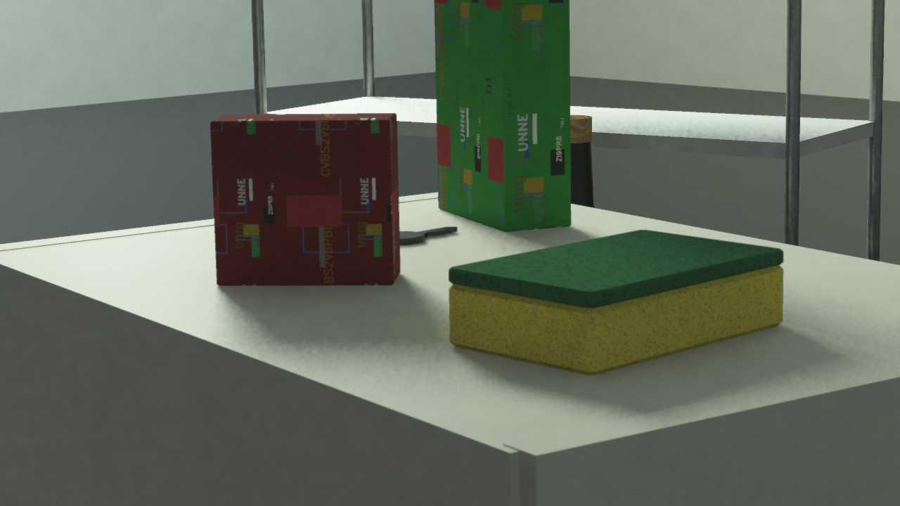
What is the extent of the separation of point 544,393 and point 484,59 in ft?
1.183

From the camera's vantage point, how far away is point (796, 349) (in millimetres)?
728

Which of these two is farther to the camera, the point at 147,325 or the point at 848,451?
the point at 147,325

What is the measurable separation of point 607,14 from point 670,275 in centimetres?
429.3

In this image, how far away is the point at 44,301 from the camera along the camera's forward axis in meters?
0.894

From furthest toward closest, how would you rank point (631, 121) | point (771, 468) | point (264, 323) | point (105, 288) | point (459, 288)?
point (631, 121)
point (105, 288)
point (264, 323)
point (459, 288)
point (771, 468)

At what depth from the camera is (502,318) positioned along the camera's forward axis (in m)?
0.719

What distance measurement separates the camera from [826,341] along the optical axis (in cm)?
74.1

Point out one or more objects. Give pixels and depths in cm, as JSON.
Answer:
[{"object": "sponge", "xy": [614, 299], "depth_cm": 69.4}]

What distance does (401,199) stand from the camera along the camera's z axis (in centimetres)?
110.8

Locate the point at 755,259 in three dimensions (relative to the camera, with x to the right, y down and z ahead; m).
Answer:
(0.117, 0.003, 0.749)

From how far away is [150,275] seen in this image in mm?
899

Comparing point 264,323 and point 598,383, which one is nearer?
point 598,383

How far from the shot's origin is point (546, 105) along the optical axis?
99.3 centimetres

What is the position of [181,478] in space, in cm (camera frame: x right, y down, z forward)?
(-10.9, 9.2, 79.5)

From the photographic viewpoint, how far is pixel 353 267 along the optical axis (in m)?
0.863

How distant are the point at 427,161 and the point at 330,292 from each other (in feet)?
8.587

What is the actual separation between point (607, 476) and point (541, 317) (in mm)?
105
